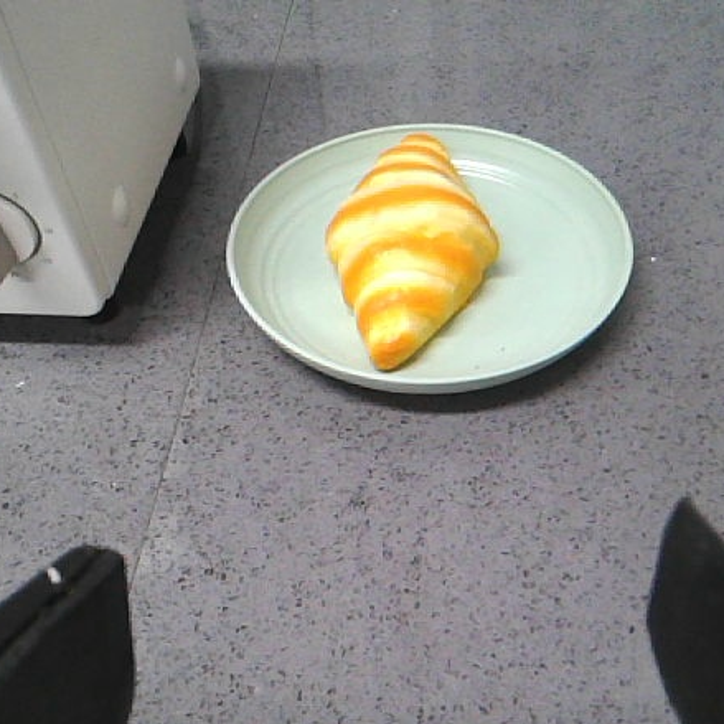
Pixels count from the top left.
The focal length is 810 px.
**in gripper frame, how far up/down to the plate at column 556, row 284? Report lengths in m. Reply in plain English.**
The up/down offset of the plate at column 556, row 284 from the tool axis, in the tool frame, is 0.028 m down.

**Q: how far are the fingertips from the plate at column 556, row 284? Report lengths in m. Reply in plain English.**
The gap between the jaw tips and the plate is about 0.310 m.

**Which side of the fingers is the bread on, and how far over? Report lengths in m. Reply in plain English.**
In the left-right direction, the bread is displaced from the claw by 0.015 m to the right.

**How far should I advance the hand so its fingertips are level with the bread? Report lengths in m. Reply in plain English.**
Looking down the gripper's axis, the fingertips are behind the bread by 0.270 m.

